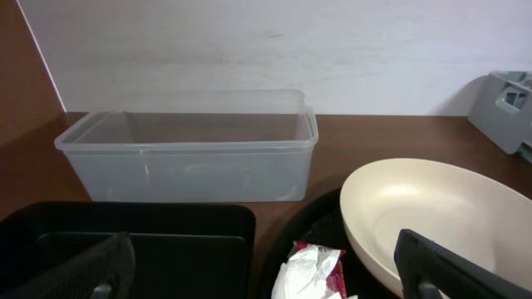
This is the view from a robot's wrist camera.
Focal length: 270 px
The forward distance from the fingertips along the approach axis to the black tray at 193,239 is 16 cm.
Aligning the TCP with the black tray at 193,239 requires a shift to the left.
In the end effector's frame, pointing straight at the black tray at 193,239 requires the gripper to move down.
